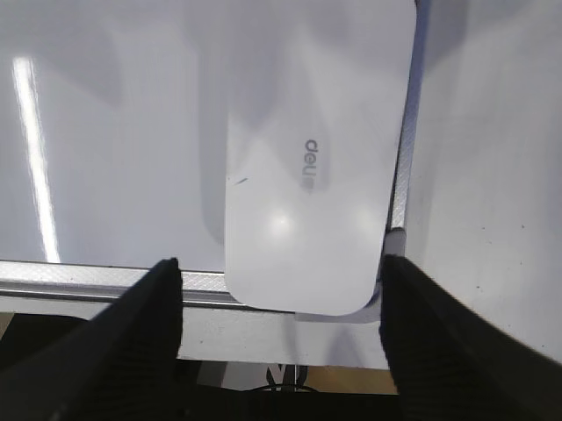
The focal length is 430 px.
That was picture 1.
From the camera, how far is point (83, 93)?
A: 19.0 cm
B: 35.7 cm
A
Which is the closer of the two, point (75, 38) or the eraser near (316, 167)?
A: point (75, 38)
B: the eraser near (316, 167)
B
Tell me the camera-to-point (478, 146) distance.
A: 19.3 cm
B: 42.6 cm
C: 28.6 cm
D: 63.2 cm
A
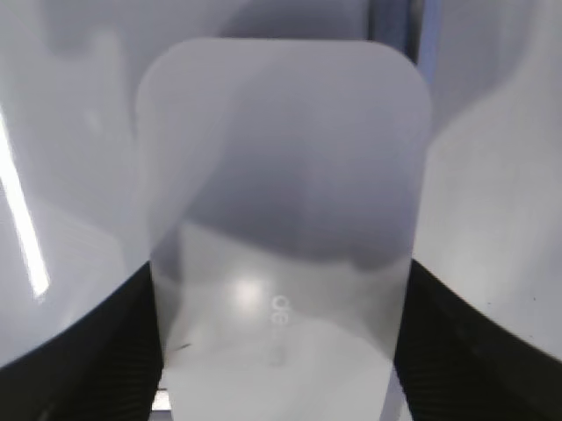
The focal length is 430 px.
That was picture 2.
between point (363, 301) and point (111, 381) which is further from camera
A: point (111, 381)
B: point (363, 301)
B
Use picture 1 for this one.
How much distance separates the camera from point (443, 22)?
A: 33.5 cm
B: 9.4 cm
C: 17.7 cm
C
